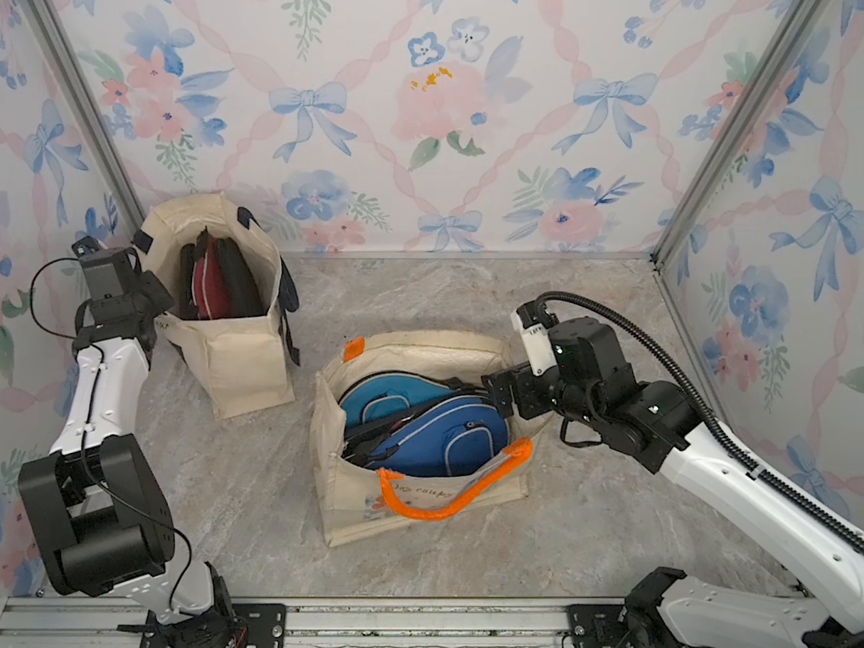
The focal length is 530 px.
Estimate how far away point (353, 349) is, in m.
0.794
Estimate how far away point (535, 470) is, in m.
0.916
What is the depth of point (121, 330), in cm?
61.4
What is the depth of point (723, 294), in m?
1.058
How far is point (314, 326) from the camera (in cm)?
110.9
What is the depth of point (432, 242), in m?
1.248
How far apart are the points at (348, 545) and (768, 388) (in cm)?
77.5
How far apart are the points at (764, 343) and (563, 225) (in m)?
0.454
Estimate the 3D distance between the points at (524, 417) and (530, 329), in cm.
11.5
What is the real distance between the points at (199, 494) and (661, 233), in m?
1.119
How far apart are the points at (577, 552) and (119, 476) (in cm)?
69.7
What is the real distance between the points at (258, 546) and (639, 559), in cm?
59.6
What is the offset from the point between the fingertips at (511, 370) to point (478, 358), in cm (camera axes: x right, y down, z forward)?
-4.3, -1.6, 3.2
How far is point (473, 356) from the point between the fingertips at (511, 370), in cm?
6.4
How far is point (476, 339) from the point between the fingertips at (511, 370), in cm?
7.0
